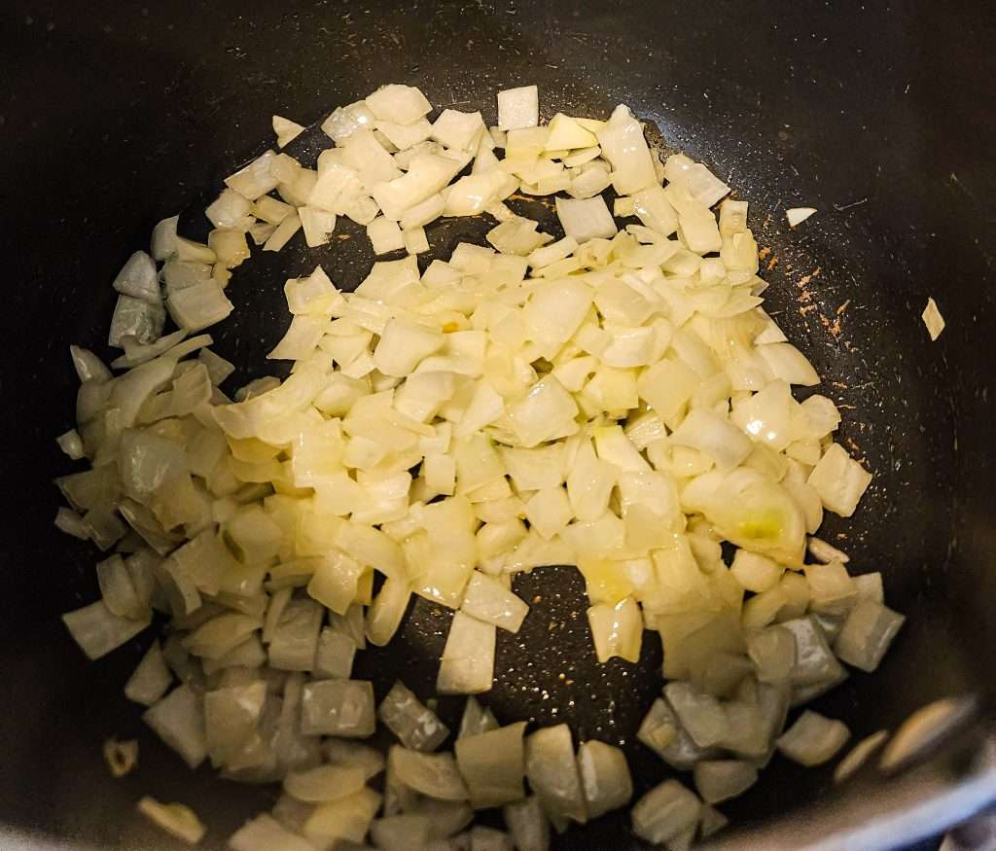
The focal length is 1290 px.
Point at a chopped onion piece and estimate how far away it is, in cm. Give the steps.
Pixel: (554, 772)
Opposite edges: (543, 728), (570, 818)
Size in the image = √((570 - 543)² + (818 - 728)²) = 94 px
Physical size ≈ 1.7 cm
Depth = focal length · physical size / size in the image = 1290 · 1.7 / 94 = 23.3 cm
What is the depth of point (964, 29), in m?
0.24
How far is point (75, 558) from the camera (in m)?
0.25
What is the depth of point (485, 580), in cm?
24.9
